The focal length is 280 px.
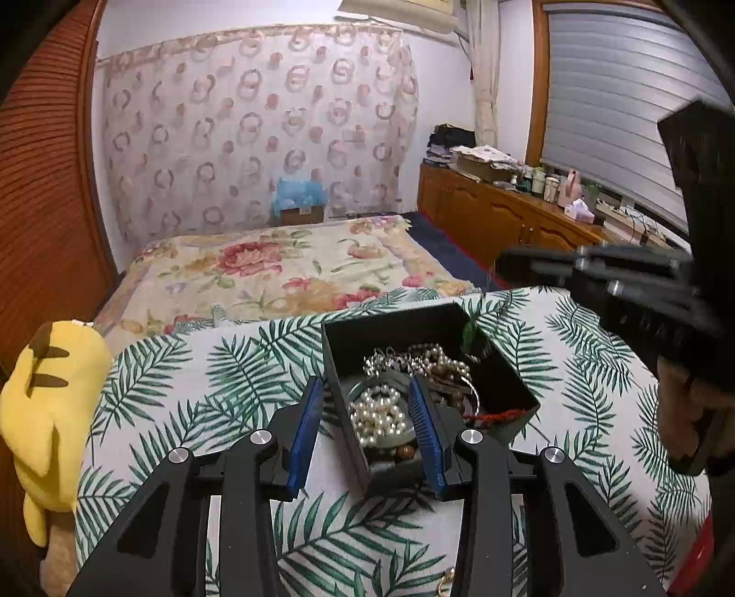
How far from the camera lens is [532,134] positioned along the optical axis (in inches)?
57.98

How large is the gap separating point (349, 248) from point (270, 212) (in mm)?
1067

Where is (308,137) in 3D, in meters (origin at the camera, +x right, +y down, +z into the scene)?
(-0.410, -1.141, 1.733)

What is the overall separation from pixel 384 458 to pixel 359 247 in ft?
3.44

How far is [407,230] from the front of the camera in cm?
136.8

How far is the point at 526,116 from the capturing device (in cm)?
146.6

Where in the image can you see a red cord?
[498, 417]

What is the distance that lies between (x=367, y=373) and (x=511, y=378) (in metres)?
0.12

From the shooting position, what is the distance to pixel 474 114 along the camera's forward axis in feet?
6.39

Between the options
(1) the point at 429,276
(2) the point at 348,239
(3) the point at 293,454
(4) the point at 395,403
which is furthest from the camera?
(2) the point at 348,239

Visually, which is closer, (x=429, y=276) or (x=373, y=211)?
(x=429, y=276)

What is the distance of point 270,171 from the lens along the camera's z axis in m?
1.77

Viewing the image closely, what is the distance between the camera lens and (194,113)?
130.3 cm

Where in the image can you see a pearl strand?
[378, 416]

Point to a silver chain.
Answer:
(385, 359)

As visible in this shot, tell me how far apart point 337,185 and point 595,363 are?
201.4 cm

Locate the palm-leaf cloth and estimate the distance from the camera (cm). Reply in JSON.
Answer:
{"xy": [192, 376], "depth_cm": 23.2}

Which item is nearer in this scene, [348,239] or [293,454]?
[293,454]

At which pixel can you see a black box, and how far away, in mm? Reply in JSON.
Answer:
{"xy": [500, 386], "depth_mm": 200}

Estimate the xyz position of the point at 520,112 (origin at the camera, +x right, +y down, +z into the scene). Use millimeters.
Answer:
(1094, -1362, 1494)

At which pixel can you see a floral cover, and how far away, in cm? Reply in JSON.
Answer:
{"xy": [275, 266], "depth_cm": 100.9}

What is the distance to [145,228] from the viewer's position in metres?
1.54

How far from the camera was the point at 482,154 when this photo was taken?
154.0cm
